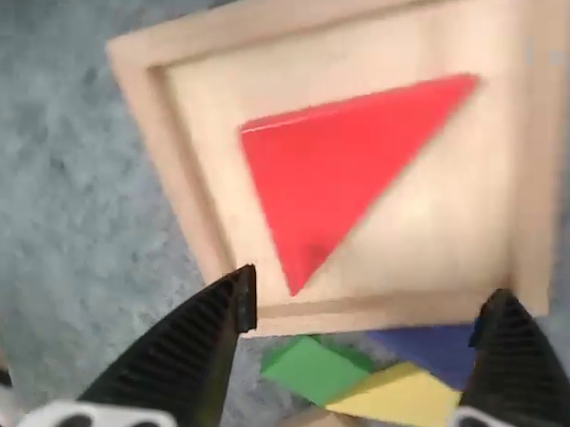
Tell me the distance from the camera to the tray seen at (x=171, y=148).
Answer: The tray seen at (x=171, y=148) is at a depth of 14.5 cm.
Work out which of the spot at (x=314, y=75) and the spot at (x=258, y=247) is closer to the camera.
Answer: Looking at the spot at (x=314, y=75) and the spot at (x=258, y=247), the camera sits closer to the spot at (x=314, y=75).
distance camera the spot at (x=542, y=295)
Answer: From where the picture was taken, the spot at (x=542, y=295) is about 15.7 cm away.
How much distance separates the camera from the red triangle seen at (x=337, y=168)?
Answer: Relative to the camera, the red triangle seen at (x=337, y=168) sits at a depth of 13.3 cm.
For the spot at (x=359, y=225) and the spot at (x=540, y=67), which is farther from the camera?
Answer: Of the spot at (x=359, y=225) and the spot at (x=540, y=67), the more remote from the camera is the spot at (x=359, y=225).
